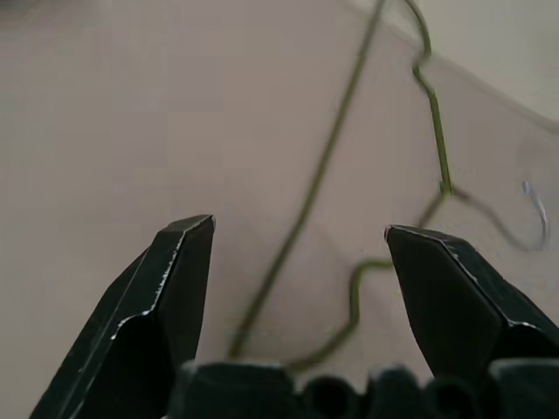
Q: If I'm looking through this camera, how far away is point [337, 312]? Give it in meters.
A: Looks like 0.149 meters.
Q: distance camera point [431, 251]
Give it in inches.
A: Roughly 3.0 inches from the viewpoint.
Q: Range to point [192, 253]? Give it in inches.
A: It's 3.0 inches away.
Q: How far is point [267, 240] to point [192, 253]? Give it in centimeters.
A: Roughly 7.6 centimeters in a straight line.
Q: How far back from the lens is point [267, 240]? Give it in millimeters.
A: Maybe 151 millimeters.
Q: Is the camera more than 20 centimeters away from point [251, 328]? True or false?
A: False.
